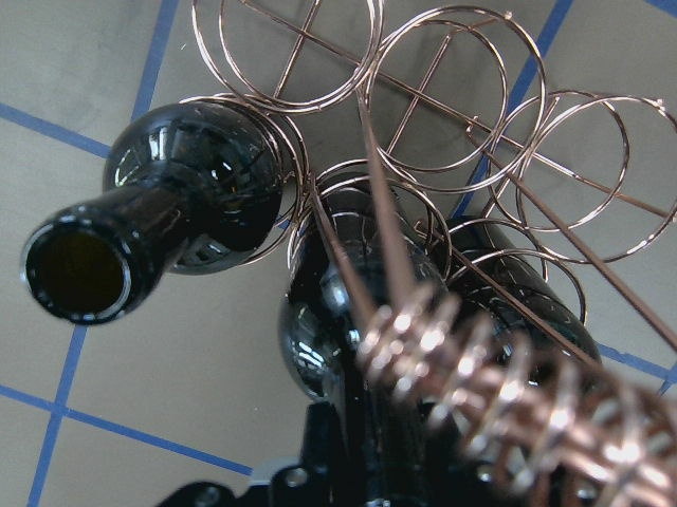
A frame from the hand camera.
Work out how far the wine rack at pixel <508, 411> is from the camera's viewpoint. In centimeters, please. 12.5
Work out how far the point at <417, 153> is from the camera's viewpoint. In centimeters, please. 35.2
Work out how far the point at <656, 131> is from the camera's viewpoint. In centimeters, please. 34.5
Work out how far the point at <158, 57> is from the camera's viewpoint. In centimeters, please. 33.0
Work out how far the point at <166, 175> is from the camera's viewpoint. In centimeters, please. 15.9
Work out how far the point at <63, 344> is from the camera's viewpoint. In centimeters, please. 40.8
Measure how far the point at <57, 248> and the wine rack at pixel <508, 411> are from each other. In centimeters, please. 11.4
